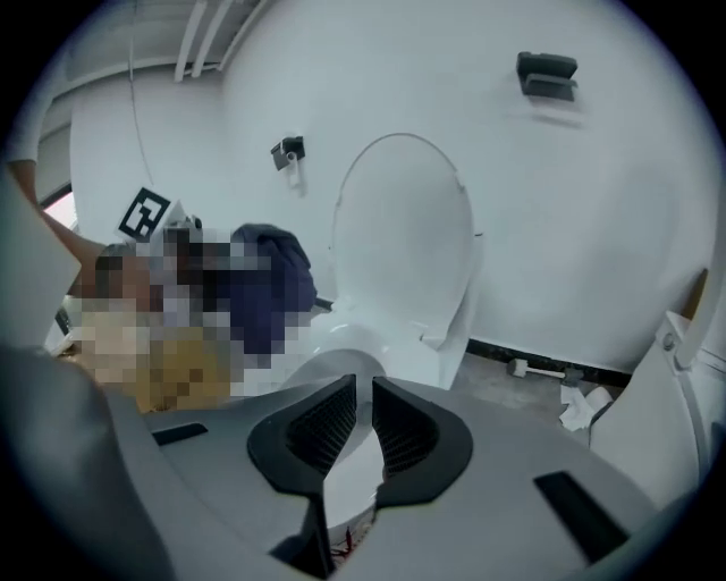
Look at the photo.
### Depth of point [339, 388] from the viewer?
9.2cm.

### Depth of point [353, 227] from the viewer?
41.6cm.

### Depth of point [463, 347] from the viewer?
33.0cm.

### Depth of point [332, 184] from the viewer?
72.8cm.

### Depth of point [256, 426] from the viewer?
5.3cm.

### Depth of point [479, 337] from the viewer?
66.8cm.

